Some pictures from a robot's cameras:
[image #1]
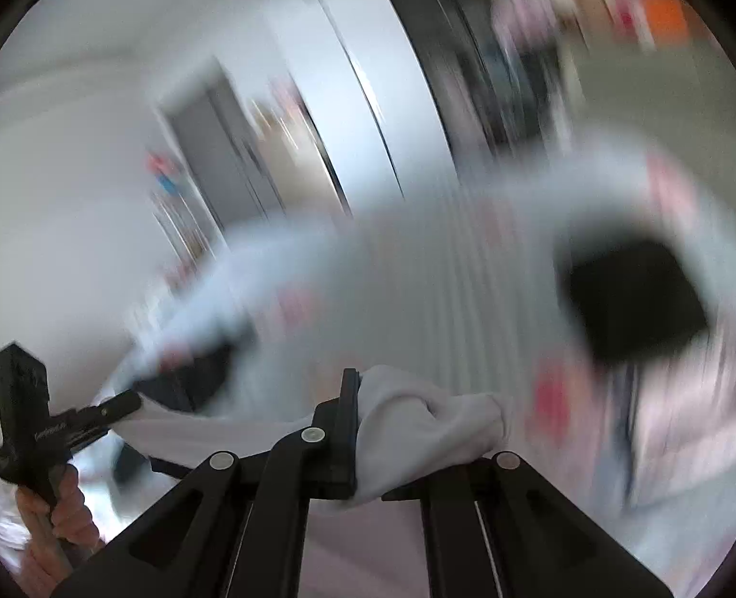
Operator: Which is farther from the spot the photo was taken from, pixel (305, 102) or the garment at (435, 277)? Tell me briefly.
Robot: Pixel (305, 102) is the farther one.
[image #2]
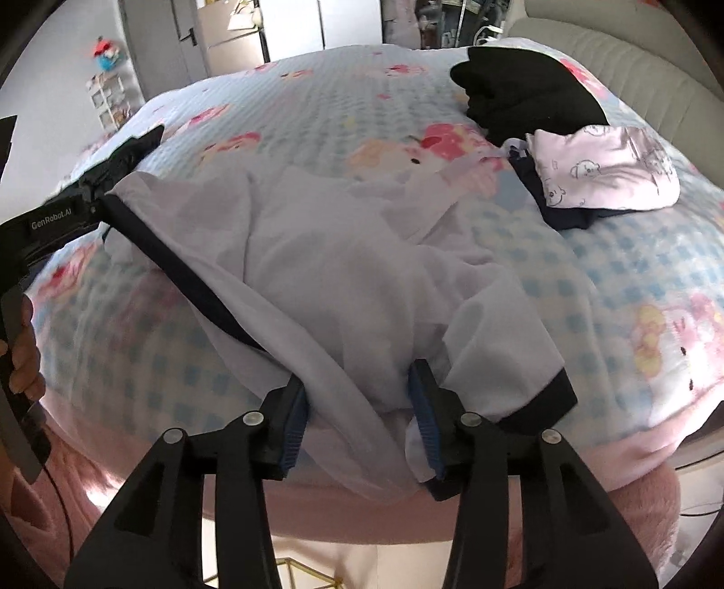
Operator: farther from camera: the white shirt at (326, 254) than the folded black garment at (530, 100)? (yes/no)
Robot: No
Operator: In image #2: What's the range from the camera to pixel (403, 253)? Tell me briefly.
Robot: Depth: 12.2 centimetres.
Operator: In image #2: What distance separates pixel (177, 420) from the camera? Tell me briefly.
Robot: Somewhere near 13.9 centimetres.
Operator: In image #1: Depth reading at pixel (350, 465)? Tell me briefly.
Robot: About 7.0 centimetres.
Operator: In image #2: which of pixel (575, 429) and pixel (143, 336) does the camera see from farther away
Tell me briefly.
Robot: I think pixel (143, 336).
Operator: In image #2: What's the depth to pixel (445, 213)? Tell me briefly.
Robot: Its depth is about 17.5 centimetres.
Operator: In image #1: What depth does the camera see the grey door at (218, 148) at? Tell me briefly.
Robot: Roughly 242.4 centimetres from the viewpoint.
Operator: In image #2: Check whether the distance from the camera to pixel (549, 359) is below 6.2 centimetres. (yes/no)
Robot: No
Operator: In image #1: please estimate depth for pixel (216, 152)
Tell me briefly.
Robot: Roughly 244.5 centimetres.
